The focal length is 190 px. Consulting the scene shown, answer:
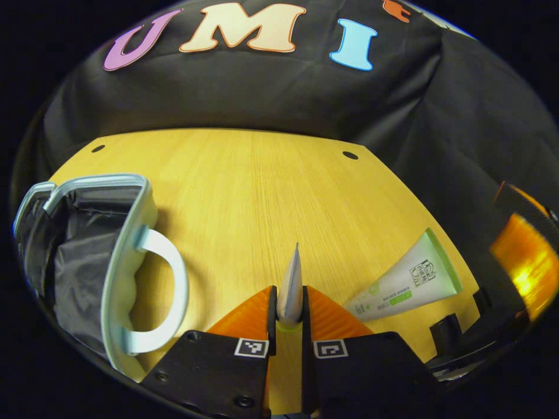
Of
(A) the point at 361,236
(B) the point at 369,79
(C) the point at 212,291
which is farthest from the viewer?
(B) the point at 369,79

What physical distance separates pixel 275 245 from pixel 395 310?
6.86 inches

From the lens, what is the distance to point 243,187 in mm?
335

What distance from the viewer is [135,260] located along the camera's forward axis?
158 mm

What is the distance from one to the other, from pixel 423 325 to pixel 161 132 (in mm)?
826

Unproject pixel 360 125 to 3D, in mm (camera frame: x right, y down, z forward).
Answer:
(295, -360, 597)

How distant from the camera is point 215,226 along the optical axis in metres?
0.257

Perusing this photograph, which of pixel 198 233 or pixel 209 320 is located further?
pixel 198 233

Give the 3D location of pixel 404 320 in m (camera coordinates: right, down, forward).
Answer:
(0.171, 0.176, 0.178)

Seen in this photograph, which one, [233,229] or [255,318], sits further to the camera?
[233,229]

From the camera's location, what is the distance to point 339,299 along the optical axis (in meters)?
0.199

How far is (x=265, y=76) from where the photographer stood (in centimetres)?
43.2

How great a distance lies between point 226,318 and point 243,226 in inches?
7.34

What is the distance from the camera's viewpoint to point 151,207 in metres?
0.207

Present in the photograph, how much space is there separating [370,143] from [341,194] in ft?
1.526

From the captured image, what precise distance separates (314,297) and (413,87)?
34.29 inches

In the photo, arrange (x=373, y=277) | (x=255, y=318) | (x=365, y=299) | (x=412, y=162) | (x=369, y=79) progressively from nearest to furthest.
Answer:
1. (x=255, y=318)
2. (x=365, y=299)
3. (x=373, y=277)
4. (x=369, y=79)
5. (x=412, y=162)

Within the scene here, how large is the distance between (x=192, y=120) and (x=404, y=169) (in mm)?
851

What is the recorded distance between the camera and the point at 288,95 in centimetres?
49.0

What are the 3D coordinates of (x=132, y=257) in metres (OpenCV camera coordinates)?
(-0.159, 0.056, 0.153)

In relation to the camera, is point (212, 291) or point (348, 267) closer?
point (212, 291)

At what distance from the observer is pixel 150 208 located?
20.4cm

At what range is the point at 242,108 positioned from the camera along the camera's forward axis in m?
0.504
